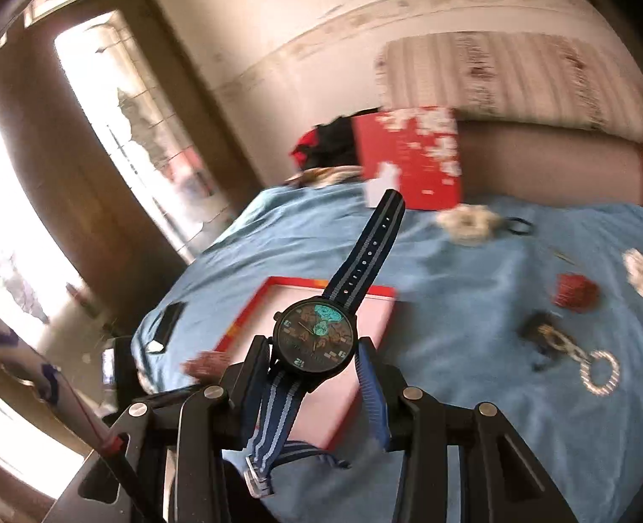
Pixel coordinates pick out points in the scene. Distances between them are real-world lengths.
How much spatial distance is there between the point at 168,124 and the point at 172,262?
64.2 centimetres

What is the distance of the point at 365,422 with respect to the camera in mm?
259

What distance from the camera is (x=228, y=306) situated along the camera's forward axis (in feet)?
1.733

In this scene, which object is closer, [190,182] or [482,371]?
[482,371]

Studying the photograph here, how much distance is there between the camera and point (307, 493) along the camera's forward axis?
0.206 metres

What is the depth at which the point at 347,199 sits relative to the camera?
68.7 centimetres

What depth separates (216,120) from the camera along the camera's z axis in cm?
109.6

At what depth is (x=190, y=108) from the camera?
978 mm

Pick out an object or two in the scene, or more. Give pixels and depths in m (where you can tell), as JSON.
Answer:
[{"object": "black-faced watch", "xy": [317, 336], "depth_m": 0.120}, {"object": "pearl ring", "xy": [601, 371]}, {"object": "red hair clip", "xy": [575, 291]}]

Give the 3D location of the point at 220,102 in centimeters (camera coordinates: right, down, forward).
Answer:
(-51.2, -83.1, 109.3)

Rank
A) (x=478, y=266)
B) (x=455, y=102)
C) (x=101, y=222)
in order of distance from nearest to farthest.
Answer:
(x=478, y=266) → (x=455, y=102) → (x=101, y=222)

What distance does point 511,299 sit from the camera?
0.290 meters

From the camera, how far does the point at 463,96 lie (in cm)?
41.1

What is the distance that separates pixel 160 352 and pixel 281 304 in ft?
1.089

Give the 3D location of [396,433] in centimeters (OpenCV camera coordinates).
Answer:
(2.2, 4.9, 6.1)

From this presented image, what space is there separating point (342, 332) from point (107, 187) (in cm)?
111.8

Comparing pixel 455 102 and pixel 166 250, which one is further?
pixel 166 250

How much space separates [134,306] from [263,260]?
0.728 metres
